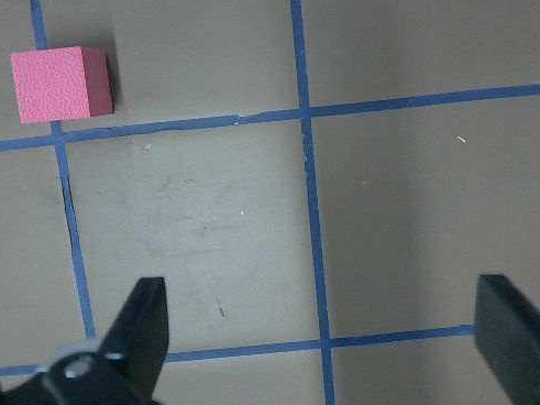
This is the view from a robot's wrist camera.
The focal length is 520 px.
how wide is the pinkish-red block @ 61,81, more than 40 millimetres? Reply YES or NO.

YES

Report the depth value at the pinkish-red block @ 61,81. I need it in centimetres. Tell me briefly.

Looking through the camera, the pinkish-red block @ 61,81 is about 42.9 centimetres away.

